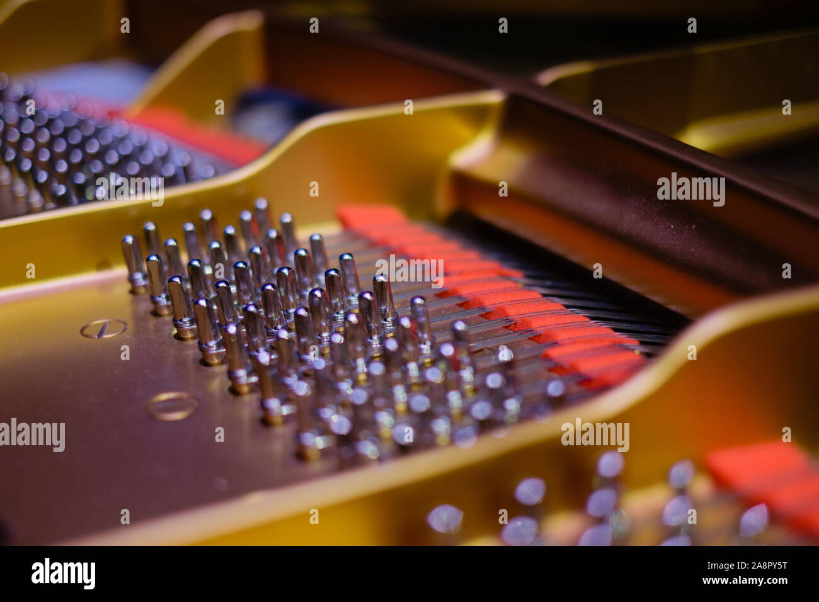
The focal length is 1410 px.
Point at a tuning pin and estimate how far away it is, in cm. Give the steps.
Position in the image: (270, 390)
Opposite edges: (259, 351), (278, 425)
Size in pixels = √((278 - 259)² + (425 - 351)²) = 76 px
True size ≈ 2.8 cm
Distance = focal length × true size / size in pixels = 1410 × 2.8 / 76 = 51.9 cm
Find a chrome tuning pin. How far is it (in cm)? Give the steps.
Position in the image: (208, 332)
Opposite edges: (201, 299), (215, 364)
Size in pixels = √((215 - 201)² + (364 - 299)²) = 66 px
True size ≈ 2.7 cm
Distance = focal length × true size / size in pixels = 1410 × 2.7 / 66 = 57.7 cm
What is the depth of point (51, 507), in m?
0.480
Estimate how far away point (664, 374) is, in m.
0.472
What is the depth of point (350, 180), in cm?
69.7
